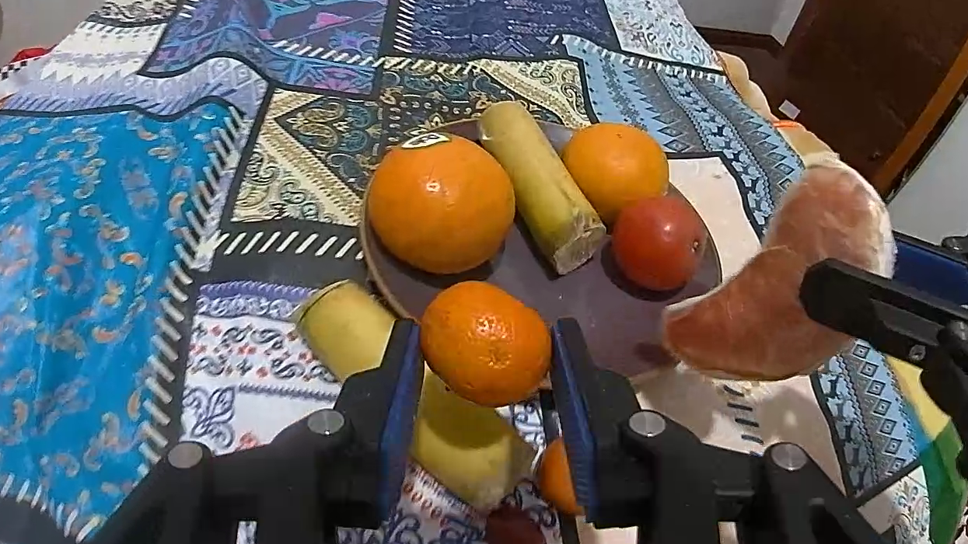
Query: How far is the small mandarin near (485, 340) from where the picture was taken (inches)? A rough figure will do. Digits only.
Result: 4
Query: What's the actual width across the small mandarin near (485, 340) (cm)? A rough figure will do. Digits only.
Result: 3
